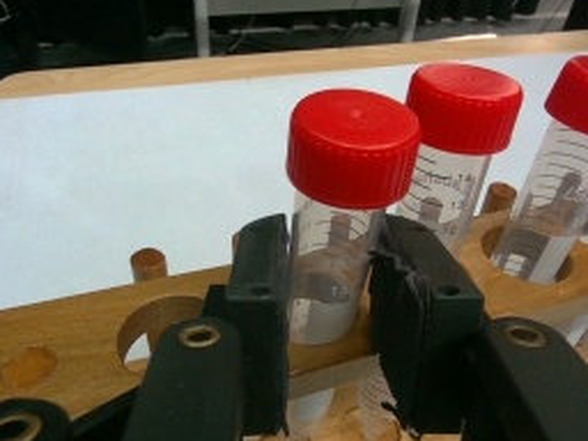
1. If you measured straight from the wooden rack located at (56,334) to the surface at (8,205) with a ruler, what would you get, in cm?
About 19.7 cm apart.
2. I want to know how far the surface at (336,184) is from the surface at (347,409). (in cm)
Around 12.2 cm, point to point.
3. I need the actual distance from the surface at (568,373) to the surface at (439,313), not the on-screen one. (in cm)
1.8 cm
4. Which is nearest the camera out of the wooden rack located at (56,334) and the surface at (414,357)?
It's the surface at (414,357).
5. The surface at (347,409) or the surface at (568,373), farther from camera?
The surface at (347,409), it's more distant.
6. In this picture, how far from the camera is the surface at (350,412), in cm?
16.8 cm.
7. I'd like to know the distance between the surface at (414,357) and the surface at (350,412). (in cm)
It's about 10.2 cm.
